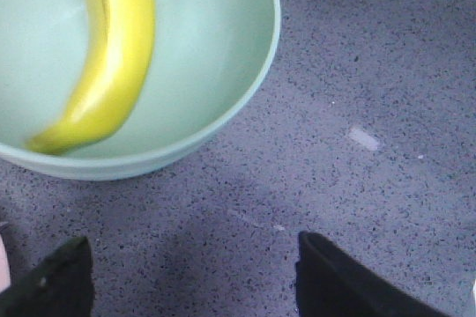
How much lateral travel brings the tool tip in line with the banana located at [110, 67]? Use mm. left by 45 millimetres
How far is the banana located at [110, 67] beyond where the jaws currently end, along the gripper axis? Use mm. 155 millimetres
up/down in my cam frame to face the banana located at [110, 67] up
